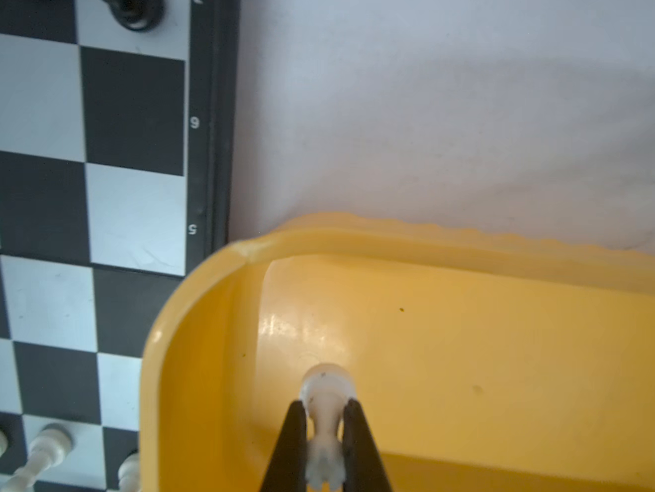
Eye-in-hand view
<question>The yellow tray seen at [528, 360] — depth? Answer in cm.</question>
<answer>15.4 cm.</answer>
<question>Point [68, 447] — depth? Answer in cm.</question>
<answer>15.1 cm.</answer>
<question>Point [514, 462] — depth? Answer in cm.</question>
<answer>17.2 cm.</answer>
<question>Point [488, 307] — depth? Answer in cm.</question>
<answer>14.7 cm.</answer>
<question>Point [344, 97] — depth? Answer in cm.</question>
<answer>12.5 cm.</answer>
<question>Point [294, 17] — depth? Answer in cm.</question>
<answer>11.8 cm.</answer>
